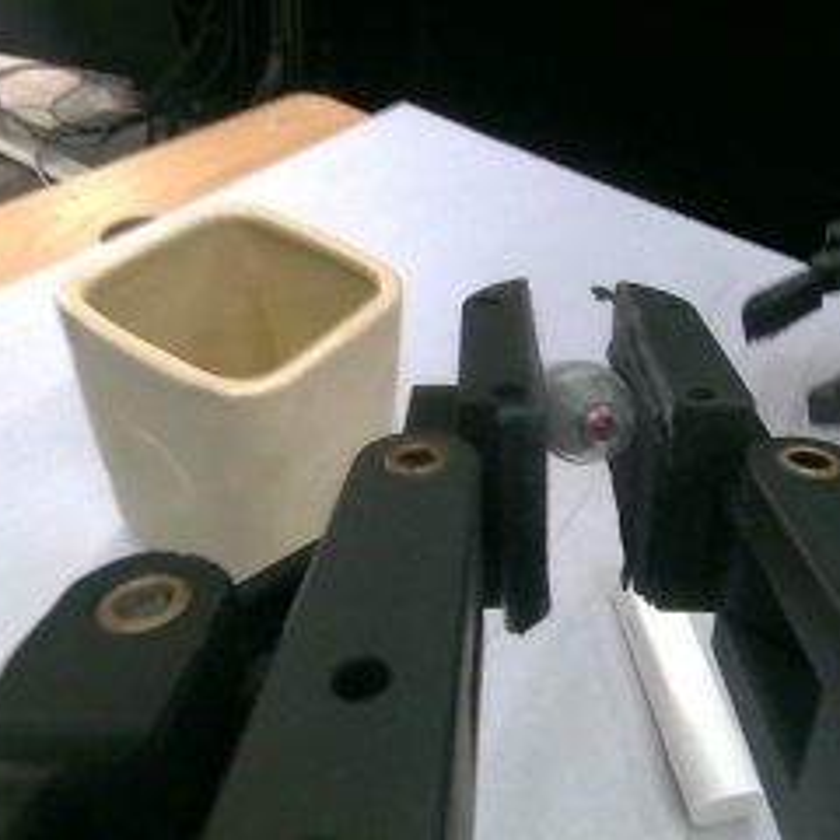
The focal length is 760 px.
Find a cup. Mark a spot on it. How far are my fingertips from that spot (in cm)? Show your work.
Where the fingertips would meet: at (551, 387), depth: about 10.8 cm
Cup: at (225, 313), depth: about 28.3 cm
Ahead = object depth - fingertip depth = 28.3 - 10.8 = 17.5 cm
Right of the fingertips: about -11.4 cm
Down from the fingertips: about -3.5 cm
Total distance = sqrt(ahead^2 + right^2 + down^2) = sqrt(17.5^2 + (-11.4)^2 + (-3.5)^2) = 21.2 cm
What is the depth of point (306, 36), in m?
1.439
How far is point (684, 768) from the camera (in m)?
0.240
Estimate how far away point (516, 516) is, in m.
0.085
